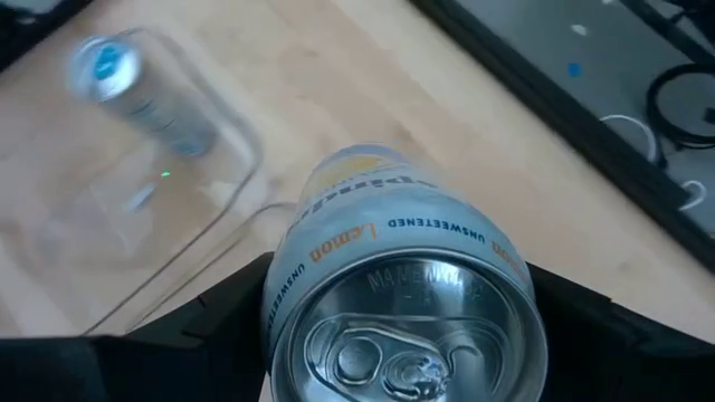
Input: How far is the surface at 323,236 located from the surface at 79,88 in centimeters?
Output: My estimate is 26.6 cm.
Input: How far is the lemon can at 404,307 located from the surface at 585,200 in centimeters?
Output: My estimate is 37.7 cm.
Input: How far is the surface at 563,66 located from the surface at 170,25 in centimeters?
Output: My estimate is 44.7 cm.
